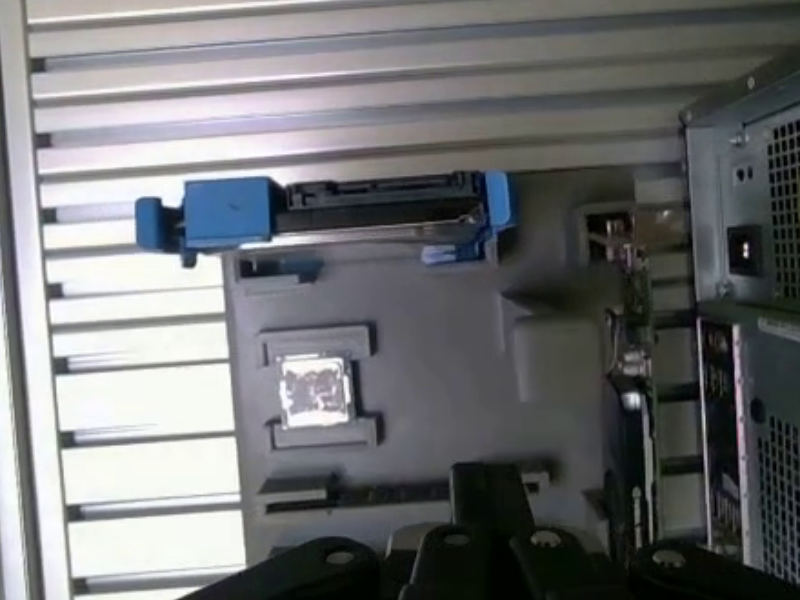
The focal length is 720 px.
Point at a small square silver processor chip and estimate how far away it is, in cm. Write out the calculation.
Pixel: (315, 384)
Opposite edges: (279, 393), (351, 388)
Span in the image = sqrt((351 - 279)**2 + (393 - 388)**2) = 72 px
Real span ~ 3.6 cm
Distance from the camera = focal length * real span / span in the image = 720 * 3.6 / 72 = 36.0 cm
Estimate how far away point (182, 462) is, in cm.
37.9
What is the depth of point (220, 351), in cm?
37.7
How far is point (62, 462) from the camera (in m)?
0.380
